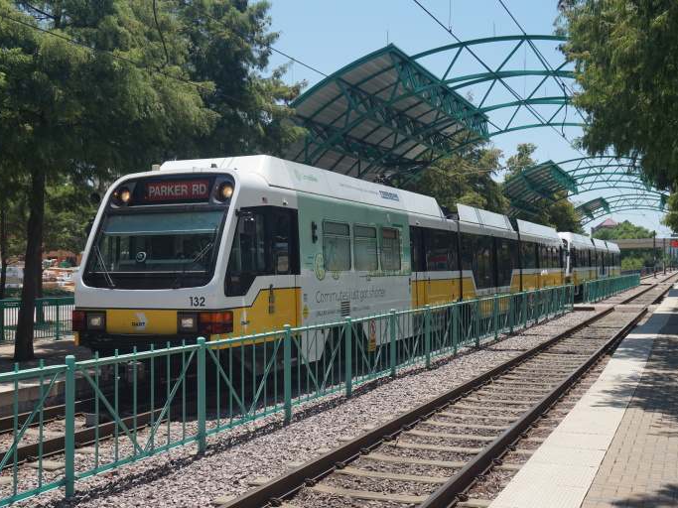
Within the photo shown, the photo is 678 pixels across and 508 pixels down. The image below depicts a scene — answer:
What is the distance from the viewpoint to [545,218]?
70.3 meters

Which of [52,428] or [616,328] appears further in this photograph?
[616,328]

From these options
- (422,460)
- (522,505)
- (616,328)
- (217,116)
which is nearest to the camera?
(522,505)

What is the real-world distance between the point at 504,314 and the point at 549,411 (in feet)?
31.3

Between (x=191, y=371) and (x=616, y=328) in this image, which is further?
(x=616, y=328)

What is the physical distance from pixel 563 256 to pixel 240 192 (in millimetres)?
26826

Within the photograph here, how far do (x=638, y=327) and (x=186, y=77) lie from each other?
15.6 meters

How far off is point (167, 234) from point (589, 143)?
1049 centimetres

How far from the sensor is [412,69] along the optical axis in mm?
26123

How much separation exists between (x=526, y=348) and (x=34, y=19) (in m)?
12.3

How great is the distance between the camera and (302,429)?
8709 millimetres

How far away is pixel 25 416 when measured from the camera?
928 centimetres

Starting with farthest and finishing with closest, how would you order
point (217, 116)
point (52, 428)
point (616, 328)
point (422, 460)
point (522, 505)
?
point (616, 328), point (217, 116), point (52, 428), point (422, 460), point (522, 505)

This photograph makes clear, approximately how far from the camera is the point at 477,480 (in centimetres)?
672

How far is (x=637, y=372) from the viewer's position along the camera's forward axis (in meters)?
13.1

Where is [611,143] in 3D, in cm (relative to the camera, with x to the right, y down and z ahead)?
(597, -242, 1572)

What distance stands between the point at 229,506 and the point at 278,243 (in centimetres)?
572

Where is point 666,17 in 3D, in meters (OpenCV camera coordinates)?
(4.36, -3.15, 9.57)

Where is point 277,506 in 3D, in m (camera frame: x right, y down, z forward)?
(-0.51, 2.09, 5.94)

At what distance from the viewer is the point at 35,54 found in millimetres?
12373

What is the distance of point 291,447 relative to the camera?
25.5ft

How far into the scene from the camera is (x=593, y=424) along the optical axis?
8.78m

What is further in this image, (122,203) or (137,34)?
(137,34)
